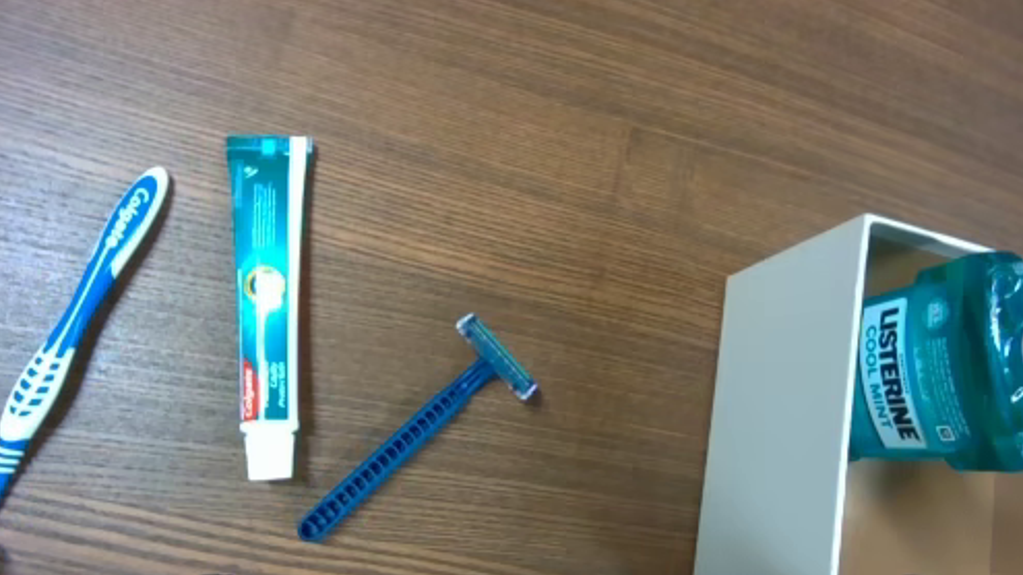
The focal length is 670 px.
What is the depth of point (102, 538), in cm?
25.3
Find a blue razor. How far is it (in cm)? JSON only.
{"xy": [494, 367], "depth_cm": 29.1}
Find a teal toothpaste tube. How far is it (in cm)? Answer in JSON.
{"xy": [265, 156], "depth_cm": 27.8}
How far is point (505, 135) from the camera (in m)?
0.32
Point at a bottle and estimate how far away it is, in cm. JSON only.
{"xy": [982, 352], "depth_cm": 21.8}
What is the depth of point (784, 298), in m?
0.28
